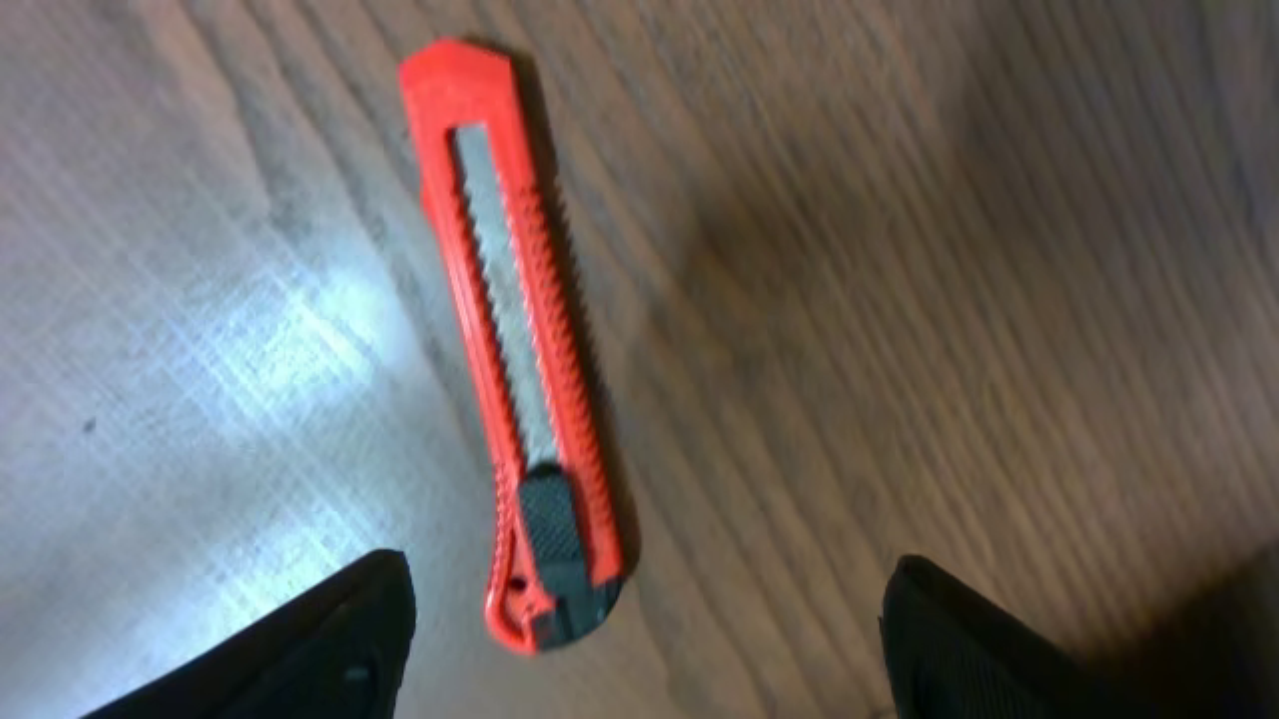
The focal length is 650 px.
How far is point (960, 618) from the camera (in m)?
0.075
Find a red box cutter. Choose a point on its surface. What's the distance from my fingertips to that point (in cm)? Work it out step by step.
Where the fingertips would meet: at (638, 590), depth ≈ 9.5 cm
Red box cutter: at (556, 548), depth ≈ 15.8 cm
Forward = object depth − fingertip depth = 15.8 − 9.5 = 6.3 cm
Right of the fingertips ≈ -2.1 cm
Down from the fingertips ≈ 1.2 cm
Distance = √(forward² + right² + down²) = √(6.3² + (-2.1)² + 1.2²) = 6.7 cm
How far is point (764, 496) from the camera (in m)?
0.171
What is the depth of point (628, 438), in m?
0.166
